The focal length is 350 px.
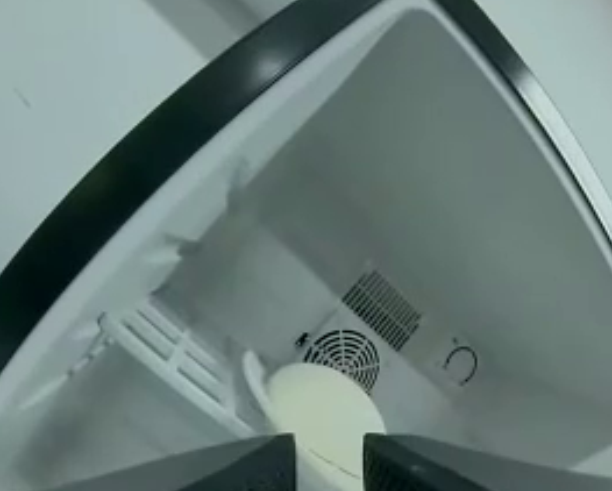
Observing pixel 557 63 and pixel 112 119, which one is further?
pixel 557 63

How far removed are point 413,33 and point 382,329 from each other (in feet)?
0.896

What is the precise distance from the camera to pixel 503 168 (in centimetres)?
16.7

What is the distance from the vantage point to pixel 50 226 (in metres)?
0.100

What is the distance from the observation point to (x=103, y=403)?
0.285 m

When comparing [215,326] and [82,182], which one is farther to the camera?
[215,326]

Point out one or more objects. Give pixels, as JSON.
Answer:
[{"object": "plate", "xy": [326, 410]}]

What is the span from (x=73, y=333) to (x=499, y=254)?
0.813 feet

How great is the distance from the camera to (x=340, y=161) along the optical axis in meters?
0.279

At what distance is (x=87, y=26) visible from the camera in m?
0.629

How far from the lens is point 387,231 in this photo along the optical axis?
1.063 ft

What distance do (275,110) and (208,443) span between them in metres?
0.313

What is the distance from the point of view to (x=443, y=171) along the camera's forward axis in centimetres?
20.3

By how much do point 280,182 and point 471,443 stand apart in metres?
0.343

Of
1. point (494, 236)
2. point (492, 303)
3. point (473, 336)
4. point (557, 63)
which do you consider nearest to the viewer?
point (494, 236)

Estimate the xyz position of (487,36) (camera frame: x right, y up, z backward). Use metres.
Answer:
(0.082, 0.098, -0.137)

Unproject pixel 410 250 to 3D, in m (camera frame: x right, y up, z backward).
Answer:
(0.098, -0.004, -0.318)

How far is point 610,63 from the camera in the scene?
2.774ft
